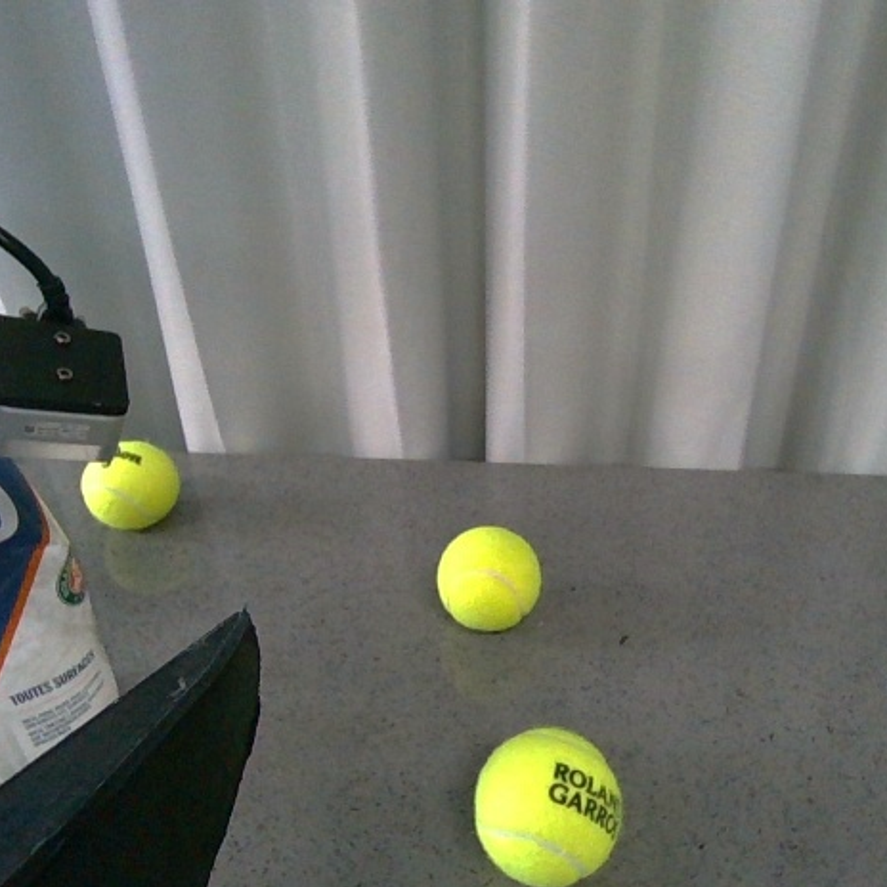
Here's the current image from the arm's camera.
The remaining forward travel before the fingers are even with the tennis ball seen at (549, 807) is 13.6cm.
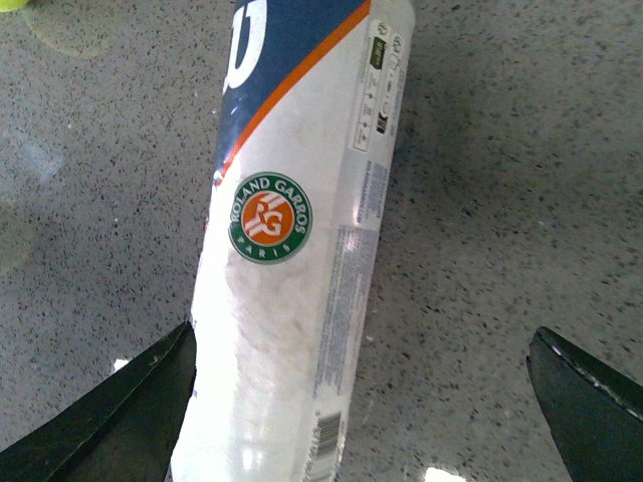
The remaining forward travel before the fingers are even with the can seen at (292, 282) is 3.4cm.
